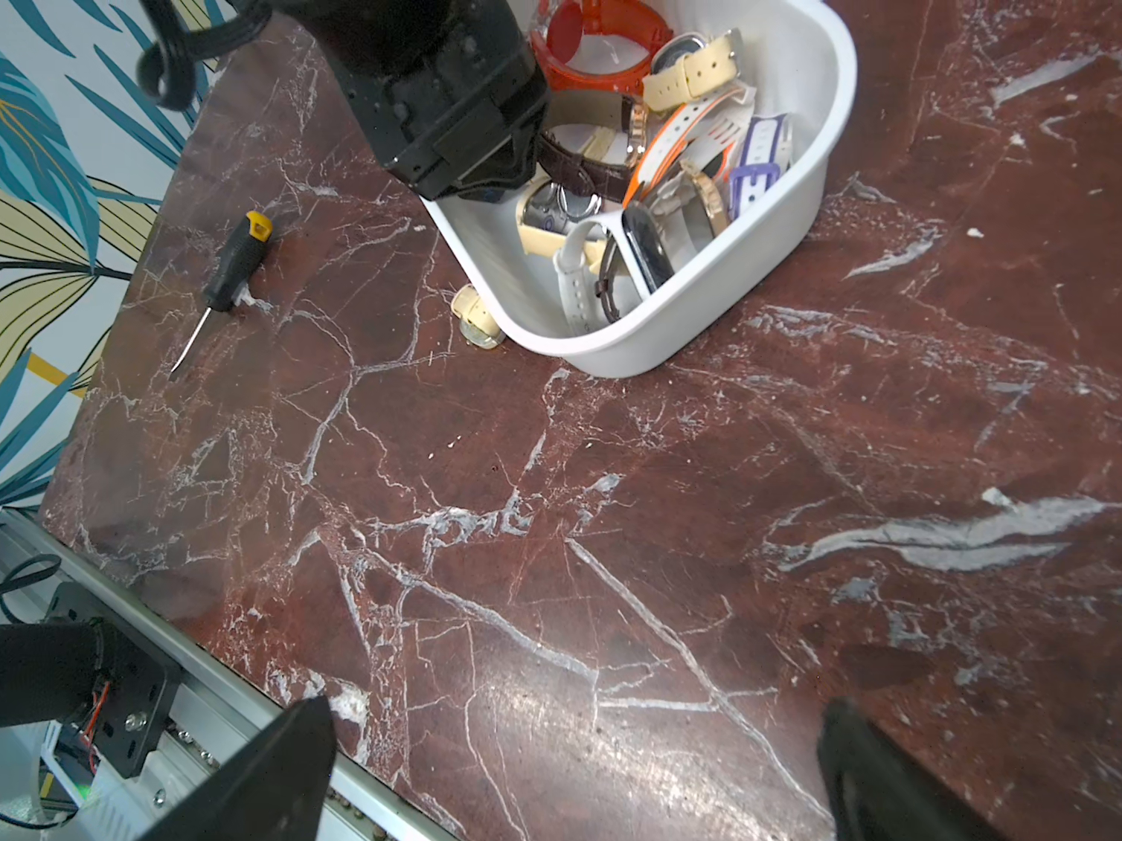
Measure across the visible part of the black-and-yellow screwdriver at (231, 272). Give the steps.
Actual size ≈ 16.0 cm
Edges: (171, 378), (264, 215)
Size in pixels = √((264 − 171)² + (378 − 215)²) = 188 px
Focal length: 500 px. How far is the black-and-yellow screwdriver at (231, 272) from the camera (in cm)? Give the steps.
Depth = focal length × actual size / size in pixels = 500 × 16.0 / 188 = 42.6 cm
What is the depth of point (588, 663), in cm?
23.0
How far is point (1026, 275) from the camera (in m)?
0.192
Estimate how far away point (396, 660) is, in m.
0.278
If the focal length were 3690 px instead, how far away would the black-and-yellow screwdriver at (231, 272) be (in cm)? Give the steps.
Depth = focal length × actual size / size in pixels = 3690 × 16.0 / 188 = 314.0 cm
